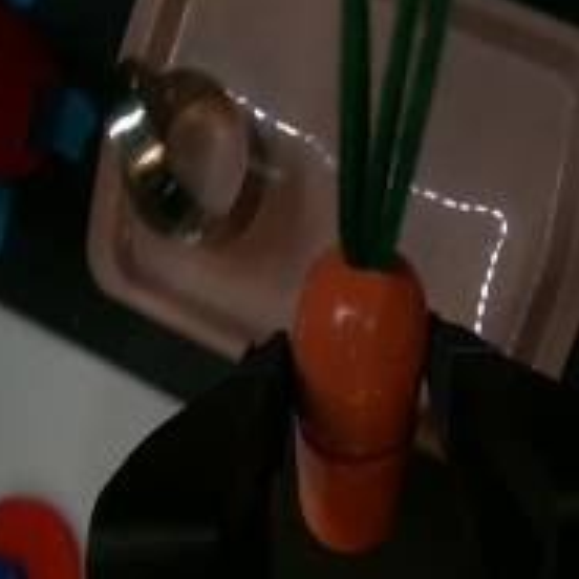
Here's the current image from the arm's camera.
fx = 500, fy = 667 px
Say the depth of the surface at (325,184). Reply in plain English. Seen from the camera, the surface at (325,184) lies at a depth of 24.6 cm.
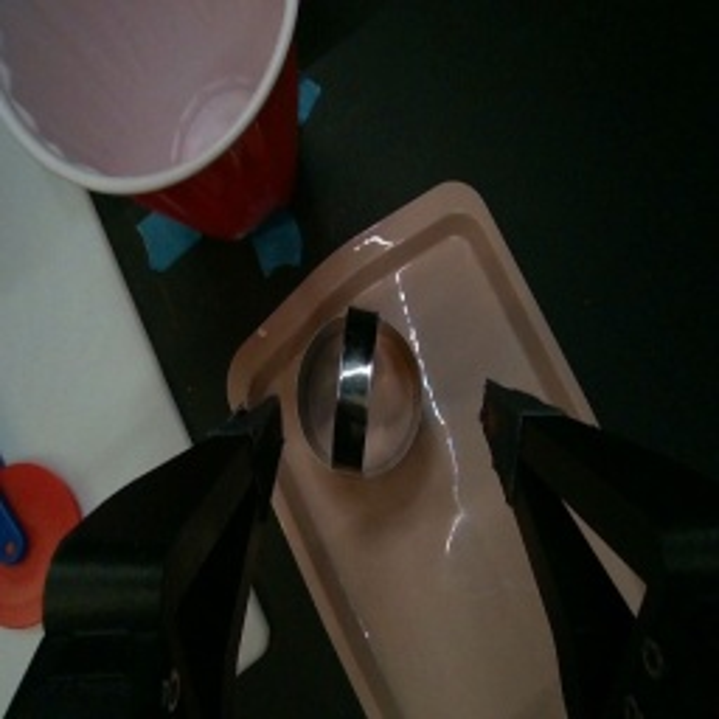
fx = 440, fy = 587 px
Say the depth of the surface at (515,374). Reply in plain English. Seen from the camera, the surface at (515,374) lies at a depth of 26.5 cm.
